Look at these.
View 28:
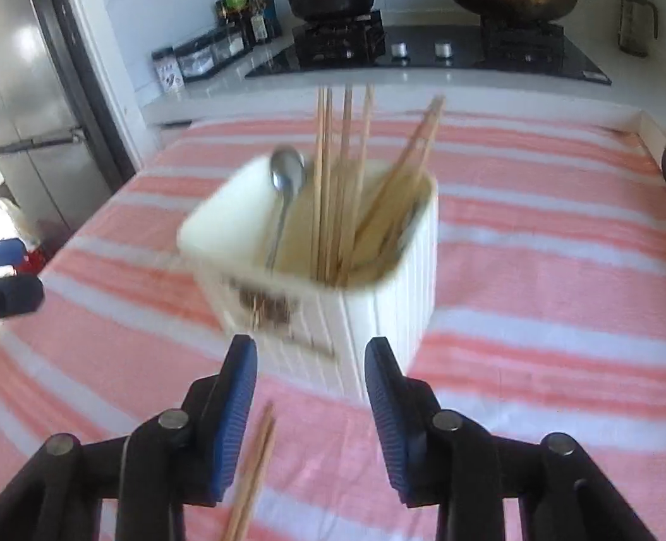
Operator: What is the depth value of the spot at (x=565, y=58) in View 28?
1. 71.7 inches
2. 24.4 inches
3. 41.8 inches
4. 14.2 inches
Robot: 2
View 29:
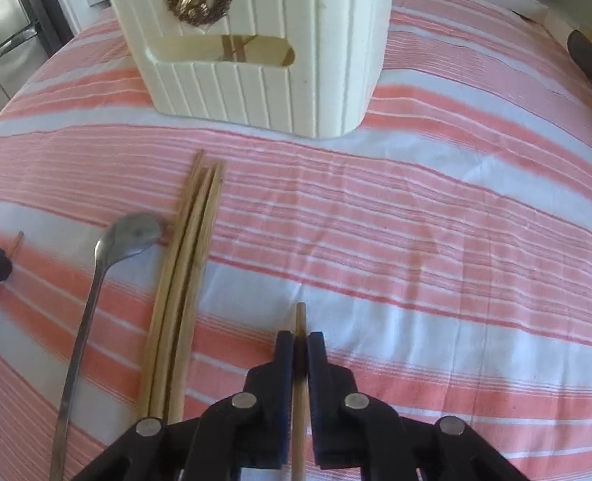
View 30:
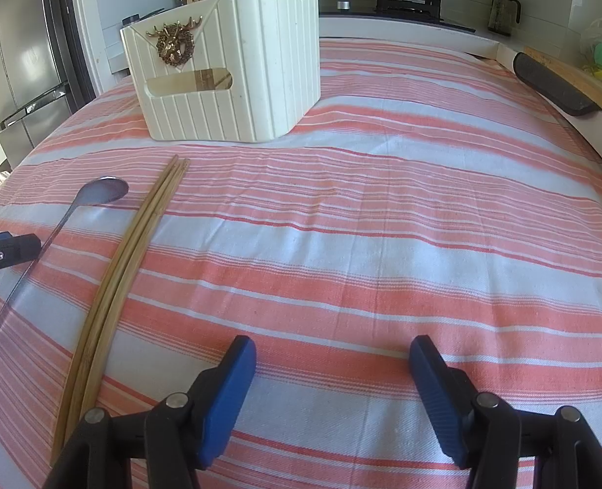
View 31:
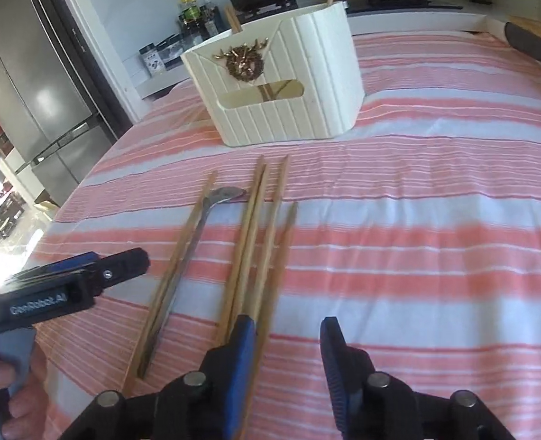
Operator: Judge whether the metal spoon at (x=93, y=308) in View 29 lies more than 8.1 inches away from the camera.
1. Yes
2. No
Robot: 2
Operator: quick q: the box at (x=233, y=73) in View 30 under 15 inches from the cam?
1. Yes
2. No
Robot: 1
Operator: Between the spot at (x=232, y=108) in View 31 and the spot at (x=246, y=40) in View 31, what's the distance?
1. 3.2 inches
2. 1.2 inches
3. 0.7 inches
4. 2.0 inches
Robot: 1
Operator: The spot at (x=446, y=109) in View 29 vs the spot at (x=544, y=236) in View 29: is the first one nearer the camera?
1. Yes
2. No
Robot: 2
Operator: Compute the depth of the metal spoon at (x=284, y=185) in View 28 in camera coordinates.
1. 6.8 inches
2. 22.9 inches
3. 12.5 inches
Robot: 3
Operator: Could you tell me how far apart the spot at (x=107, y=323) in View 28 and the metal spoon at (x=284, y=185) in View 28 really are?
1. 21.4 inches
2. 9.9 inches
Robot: 2
